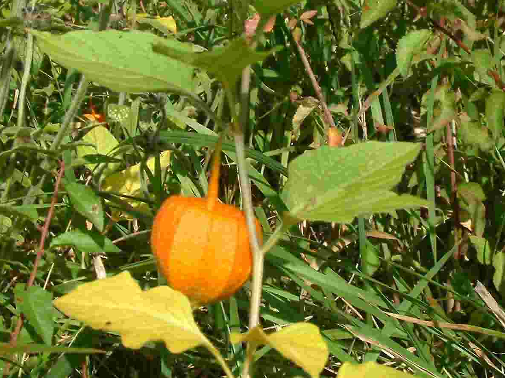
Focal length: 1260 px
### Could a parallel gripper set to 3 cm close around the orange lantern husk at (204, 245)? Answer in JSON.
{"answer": false}

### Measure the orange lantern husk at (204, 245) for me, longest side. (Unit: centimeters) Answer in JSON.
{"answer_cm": 6.3}

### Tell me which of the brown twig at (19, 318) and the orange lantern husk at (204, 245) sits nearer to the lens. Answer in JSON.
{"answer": "orange lantern husk"}

